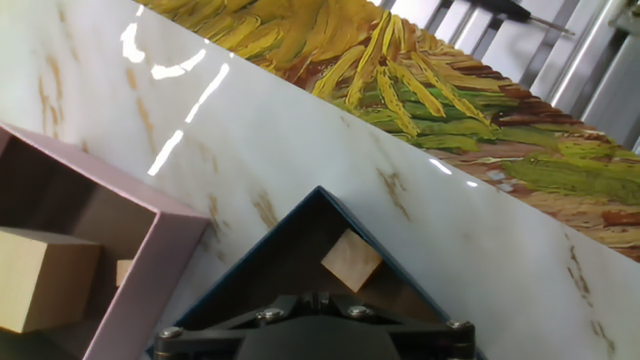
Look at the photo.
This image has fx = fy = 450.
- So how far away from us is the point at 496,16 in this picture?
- The point at 496,16 sits about 34 centimeters away.
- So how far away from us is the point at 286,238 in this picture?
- The point at 286,238 sits about 33 centimeters away.
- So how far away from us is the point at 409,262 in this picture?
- The point at 409,262 sits about 32 centimeters away.
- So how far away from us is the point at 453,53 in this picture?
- The point at 453,53 sits about 34 centimeters away.
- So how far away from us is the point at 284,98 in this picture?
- The point at 284,98 sits about 36 centimeters away.
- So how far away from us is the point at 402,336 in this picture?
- The point at 402,336 sits about 12 centimeters away.
